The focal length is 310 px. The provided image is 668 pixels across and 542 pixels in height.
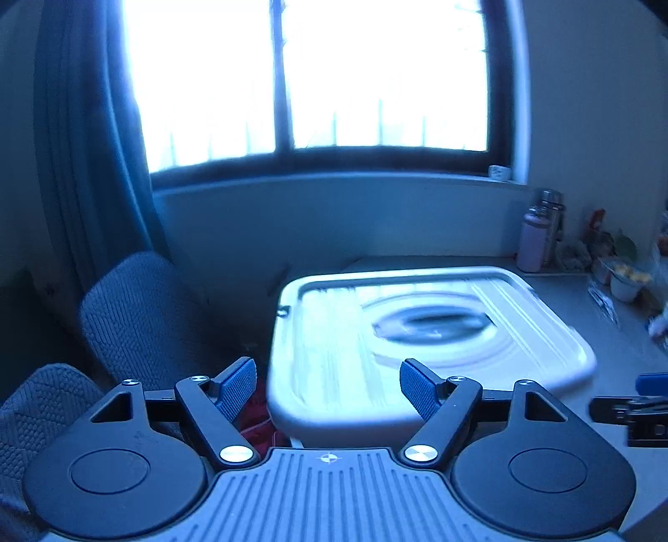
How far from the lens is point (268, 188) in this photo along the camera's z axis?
2.676 feet

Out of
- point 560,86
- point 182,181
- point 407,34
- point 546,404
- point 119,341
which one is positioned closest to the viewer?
point 546,404

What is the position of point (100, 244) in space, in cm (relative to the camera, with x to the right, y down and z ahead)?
(-67.9, -11.6, 67.1)

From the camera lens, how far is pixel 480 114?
32.55 inches

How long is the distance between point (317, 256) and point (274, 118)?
1.528 ft

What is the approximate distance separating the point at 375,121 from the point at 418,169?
20.4cm

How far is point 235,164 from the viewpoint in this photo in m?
0.896

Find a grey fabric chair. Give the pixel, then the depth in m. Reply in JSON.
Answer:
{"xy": [125, 313], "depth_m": 0.546}

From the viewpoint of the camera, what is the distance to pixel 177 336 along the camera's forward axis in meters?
0.671

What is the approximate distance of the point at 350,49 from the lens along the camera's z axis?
0.760 meters

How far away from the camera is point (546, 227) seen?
0.707m

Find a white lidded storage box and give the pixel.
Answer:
[418, 334]

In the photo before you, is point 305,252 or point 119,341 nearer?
point 119,341

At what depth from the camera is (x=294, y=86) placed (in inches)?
32.26

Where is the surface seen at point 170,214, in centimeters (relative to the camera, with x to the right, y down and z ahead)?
(-54.3, -22.7, 85.4)

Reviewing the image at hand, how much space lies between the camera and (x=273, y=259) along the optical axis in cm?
90.8

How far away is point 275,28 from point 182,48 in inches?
13.55

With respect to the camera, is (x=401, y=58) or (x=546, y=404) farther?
(x=401, y=58)

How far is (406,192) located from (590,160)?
633 millimetres
